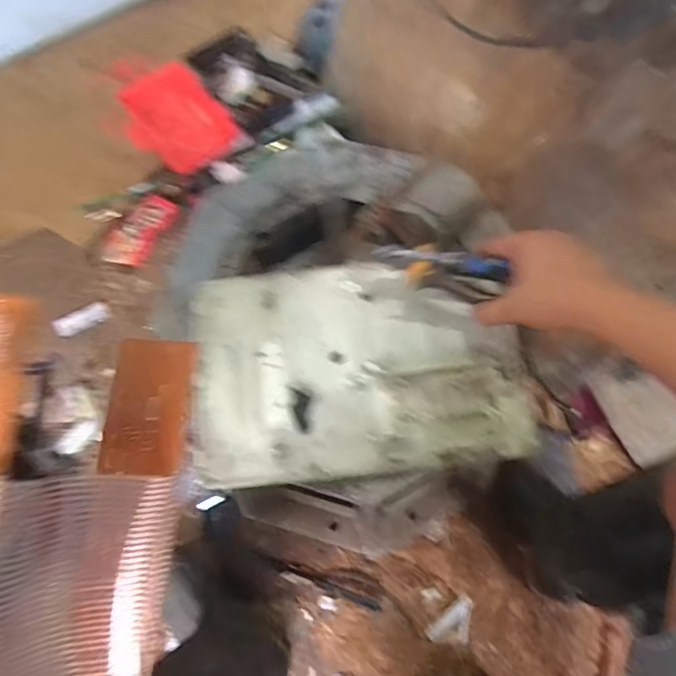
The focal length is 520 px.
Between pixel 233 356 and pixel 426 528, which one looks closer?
pixel 233 356

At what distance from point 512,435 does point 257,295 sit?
284mm

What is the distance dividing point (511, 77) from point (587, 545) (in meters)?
0.619

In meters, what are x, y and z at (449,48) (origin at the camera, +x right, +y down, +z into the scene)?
(0.163, -0.426, 0.768)

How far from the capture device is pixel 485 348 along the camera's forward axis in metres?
0.523

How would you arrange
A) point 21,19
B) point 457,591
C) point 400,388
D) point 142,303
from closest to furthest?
1. point 400,388
2. point 457,591
3. point 142,303
4. point 21,19

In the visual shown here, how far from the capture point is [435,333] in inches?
21.03

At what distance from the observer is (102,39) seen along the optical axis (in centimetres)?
116.0

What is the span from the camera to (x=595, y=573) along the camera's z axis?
61.7cm

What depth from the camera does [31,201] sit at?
3.162ft

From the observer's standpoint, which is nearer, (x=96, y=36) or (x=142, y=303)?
(x=142, y=303)

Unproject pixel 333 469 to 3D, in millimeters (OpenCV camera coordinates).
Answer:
(-4, 121, 483)

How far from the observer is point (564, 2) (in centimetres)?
62.9

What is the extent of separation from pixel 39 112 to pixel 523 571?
4.030 feet

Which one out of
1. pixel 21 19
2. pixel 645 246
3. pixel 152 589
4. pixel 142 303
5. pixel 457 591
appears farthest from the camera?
pixel 21 19

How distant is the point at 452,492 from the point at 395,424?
38.8cm

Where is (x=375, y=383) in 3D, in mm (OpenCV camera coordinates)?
(36, 44, 508)

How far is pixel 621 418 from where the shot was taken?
0.800 m

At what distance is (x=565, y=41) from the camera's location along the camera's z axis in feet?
2.127

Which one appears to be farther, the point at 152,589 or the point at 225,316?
the point at 225,316

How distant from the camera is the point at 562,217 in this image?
2.478 ft

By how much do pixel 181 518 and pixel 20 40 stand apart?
1.063 meters

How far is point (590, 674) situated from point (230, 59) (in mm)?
1148
